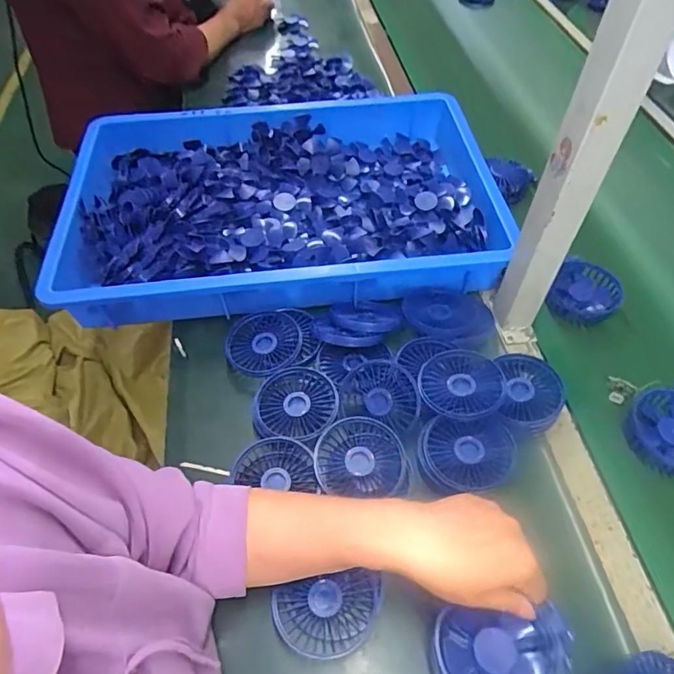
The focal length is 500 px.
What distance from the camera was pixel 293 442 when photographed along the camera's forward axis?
0.505m

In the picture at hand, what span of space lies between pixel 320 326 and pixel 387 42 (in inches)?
32.37

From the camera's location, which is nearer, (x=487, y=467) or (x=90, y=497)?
(x=90, y=497)

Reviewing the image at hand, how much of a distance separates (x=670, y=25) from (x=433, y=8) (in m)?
1.026

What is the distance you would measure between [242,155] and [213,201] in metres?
0.100

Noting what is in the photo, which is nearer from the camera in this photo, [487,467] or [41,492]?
[41,492]

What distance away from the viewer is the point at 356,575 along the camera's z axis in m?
0.445

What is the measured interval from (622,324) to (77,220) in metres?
0.868

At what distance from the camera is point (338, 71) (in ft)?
2.814

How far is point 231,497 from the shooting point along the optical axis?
0.412m

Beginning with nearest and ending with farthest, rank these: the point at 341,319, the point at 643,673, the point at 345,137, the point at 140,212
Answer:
the point at 643,673
the point at 341,319
the point at 140,212
the point at 345,137

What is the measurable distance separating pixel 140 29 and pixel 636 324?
3.402ft

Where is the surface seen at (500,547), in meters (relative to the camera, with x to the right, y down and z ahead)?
(0.114, 0.147, 0.350)

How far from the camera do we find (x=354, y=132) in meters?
0.786

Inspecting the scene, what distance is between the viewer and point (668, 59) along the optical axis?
0.903 meters

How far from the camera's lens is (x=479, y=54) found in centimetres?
132.1

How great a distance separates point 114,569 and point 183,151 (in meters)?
0.604

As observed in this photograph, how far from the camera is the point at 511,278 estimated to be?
56.8 centimetres

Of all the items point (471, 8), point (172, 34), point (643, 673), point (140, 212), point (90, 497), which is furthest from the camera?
point (471, 8)

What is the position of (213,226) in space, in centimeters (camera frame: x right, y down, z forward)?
(-15.8, -14.2, 64.2)

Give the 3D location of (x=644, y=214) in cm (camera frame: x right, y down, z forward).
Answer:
(47.0, -18.7, 76.6)

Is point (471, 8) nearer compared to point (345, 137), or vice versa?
point (345, 137)

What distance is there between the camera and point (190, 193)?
697mm
